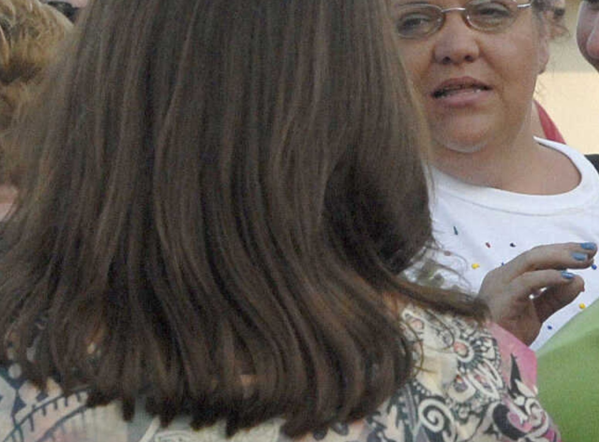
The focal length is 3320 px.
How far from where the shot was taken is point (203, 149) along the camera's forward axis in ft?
10.4

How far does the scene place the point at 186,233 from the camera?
3.12 m

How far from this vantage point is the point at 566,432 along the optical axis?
428 cm

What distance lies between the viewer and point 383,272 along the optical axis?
3.29 m

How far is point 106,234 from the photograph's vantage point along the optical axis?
313 centimetres

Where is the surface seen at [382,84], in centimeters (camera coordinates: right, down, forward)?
(8, -14, 330)

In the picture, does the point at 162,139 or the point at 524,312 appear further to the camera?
the point at 524,312

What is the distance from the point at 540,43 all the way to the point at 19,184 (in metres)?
4.02

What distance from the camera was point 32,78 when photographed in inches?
297

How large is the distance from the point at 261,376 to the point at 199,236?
0.55 ft

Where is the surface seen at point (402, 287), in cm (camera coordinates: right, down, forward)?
(10, 7, 330)

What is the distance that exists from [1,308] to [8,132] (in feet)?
3.23

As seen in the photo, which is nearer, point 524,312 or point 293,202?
point 293,202

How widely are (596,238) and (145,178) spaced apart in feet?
12.1

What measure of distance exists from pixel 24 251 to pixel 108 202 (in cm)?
11

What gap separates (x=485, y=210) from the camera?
678 cm

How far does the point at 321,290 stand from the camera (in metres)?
3.16

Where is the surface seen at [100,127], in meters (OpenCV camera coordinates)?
(-0.19, -0.09, 3.22)

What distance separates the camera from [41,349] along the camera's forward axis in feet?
10.0

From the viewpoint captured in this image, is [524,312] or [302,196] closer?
[302,196]

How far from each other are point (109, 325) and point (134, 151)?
0.58 ft
